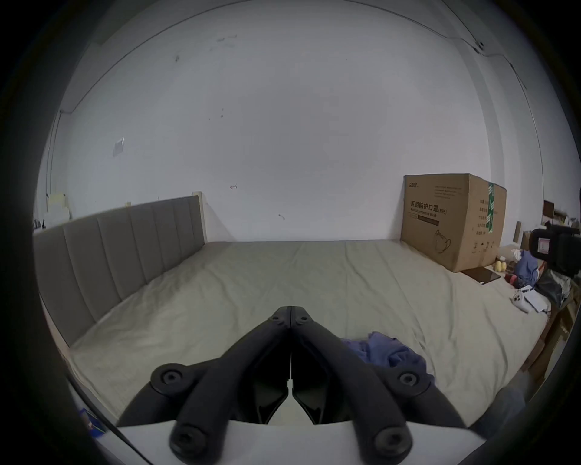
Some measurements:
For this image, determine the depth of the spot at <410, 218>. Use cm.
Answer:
About 102.9 centimeters.
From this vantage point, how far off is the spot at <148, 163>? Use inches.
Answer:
About 41.8 inches.
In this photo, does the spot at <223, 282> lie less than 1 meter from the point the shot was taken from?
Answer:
Yes.
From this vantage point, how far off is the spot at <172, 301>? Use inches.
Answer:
About 18.9 inches.
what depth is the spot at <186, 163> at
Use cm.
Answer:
About 107.4 centimeters.
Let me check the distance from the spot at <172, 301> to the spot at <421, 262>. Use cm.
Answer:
About 115.7 centimeters.
